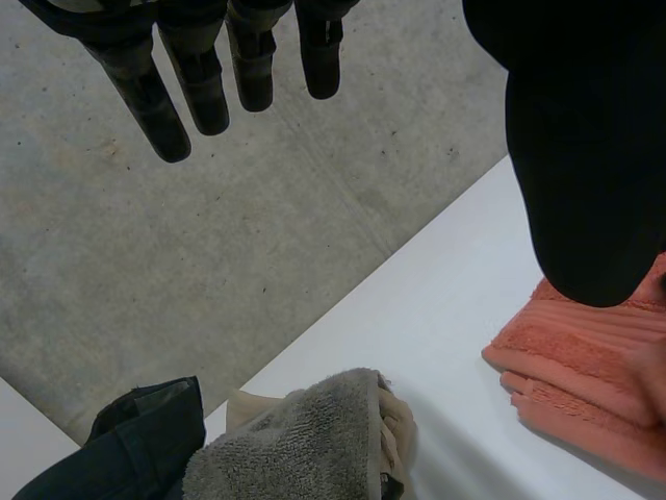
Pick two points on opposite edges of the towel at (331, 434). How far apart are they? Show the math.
True size ~ 14.2 cm
Opposite edges: (226, 434), (412, 434)
Size in the image = 412 - 226 = 186 px
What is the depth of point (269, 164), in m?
0.660
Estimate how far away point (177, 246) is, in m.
0.631
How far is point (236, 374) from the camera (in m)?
0.673
